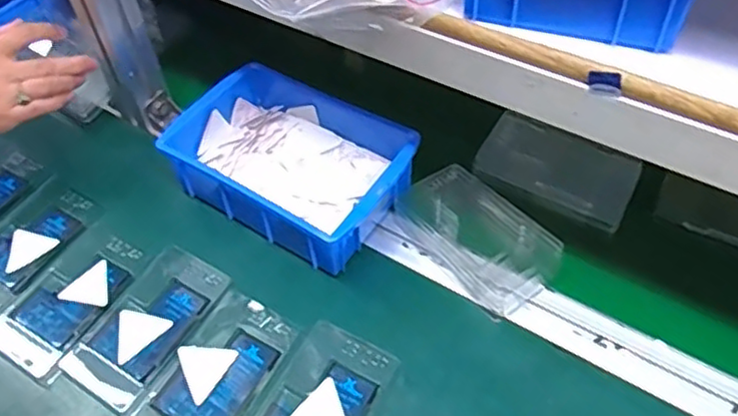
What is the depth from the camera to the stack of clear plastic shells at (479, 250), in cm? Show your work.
Opposite edges: (411, 186), (541, 290)
True size across the view ≈ 14.1 cm
Size in the image = √((541 − 411)² + (290 − 186)²) = 166 px
Focal length ≈ 660 px
Depth = focal length × true size ÷ size in the image = 660 × 14.1 ÷ 166 = 56.1 cm
